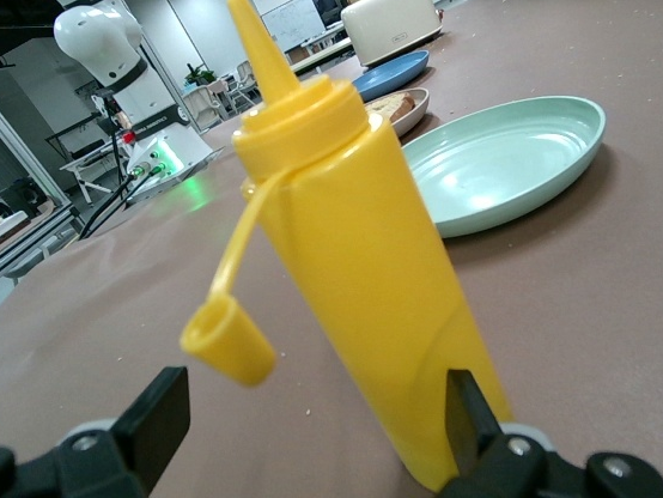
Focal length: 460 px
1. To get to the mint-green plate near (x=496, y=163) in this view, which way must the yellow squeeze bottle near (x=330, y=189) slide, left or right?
Right.
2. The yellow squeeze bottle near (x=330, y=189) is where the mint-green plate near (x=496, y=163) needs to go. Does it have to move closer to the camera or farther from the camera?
Closer.
